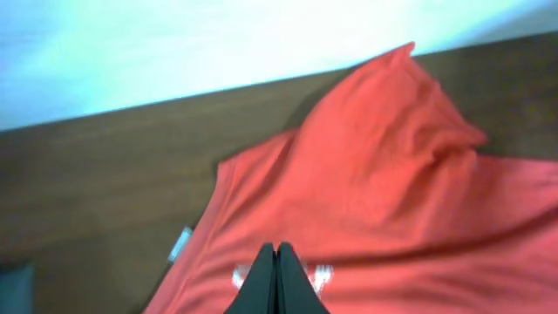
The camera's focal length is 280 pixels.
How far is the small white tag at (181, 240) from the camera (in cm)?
30.3
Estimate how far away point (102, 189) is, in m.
0.337
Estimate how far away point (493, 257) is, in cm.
34.3
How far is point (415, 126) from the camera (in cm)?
39.4
